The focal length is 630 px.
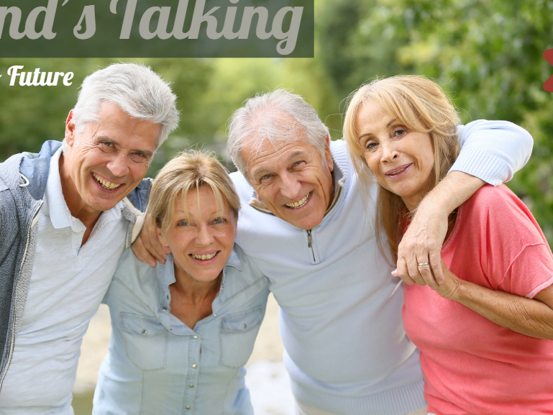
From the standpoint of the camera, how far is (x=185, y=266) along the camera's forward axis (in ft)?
8.00

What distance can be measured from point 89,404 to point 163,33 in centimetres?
1332

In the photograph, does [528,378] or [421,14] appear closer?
[528,378]

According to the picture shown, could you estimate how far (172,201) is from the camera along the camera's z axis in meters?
2.40

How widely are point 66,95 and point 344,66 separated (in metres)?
12.0

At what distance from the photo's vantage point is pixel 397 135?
211 centimetres

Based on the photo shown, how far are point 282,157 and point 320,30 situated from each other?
2384cm

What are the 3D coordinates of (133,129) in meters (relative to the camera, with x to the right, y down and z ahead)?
(-0.50, -0.27, 2.22)

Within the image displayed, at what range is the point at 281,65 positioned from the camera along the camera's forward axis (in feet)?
137

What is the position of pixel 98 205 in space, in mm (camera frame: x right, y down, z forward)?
(-638, -8, 2265)

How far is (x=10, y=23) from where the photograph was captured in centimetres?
1567

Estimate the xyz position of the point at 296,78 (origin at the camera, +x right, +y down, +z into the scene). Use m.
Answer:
(0.88, -5.67, 28.07)

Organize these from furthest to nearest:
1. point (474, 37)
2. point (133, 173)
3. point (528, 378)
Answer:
1. point (474, 37)
2. point (133, 173)
3. point (528, 378)

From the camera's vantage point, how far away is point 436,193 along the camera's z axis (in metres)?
1.97

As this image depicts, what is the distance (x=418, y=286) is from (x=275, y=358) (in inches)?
266

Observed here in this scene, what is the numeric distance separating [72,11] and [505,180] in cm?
1739

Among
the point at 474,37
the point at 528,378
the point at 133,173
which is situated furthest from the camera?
the point at 474,37

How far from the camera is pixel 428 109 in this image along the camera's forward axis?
6.88 feet

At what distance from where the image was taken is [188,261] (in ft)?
7.94

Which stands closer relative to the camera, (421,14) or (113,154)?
(113,154)

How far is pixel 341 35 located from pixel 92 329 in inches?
717

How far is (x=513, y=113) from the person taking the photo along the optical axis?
5517mm
